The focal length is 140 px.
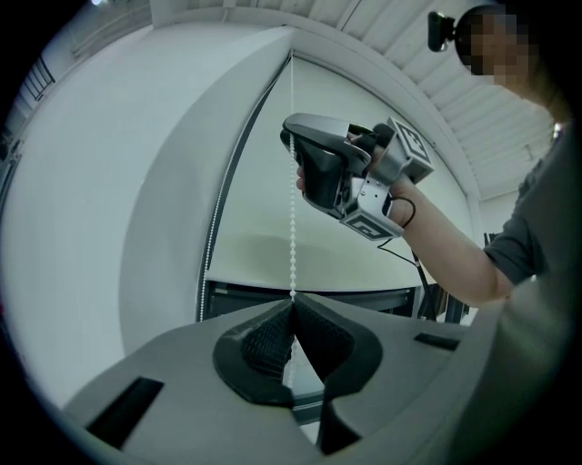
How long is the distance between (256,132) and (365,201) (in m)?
0.39

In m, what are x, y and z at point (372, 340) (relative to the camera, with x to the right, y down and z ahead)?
(0.034, 0.045, 0.043)

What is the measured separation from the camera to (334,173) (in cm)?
15.5

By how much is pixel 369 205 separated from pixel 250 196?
0.26 meters

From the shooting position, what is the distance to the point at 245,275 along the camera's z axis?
27.8 cm

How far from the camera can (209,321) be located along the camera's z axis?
6.0cm

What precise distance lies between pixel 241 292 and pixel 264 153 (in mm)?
384

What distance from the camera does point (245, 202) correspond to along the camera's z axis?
1.007 feet

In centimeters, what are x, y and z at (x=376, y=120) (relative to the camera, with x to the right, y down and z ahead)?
(49.5, -64.0, 57.5)

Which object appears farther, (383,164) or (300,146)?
(300,146)

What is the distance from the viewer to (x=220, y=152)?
31.3 centimetres

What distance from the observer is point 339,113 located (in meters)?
0.47

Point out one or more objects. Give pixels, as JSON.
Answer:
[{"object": "bead chain", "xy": [292, 210]}]

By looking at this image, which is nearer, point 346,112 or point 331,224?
point 331,224

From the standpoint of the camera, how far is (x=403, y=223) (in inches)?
5.73

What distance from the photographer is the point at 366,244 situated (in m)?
0.37

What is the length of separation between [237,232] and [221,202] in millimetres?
94

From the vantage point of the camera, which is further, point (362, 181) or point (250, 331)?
point (362, 181)
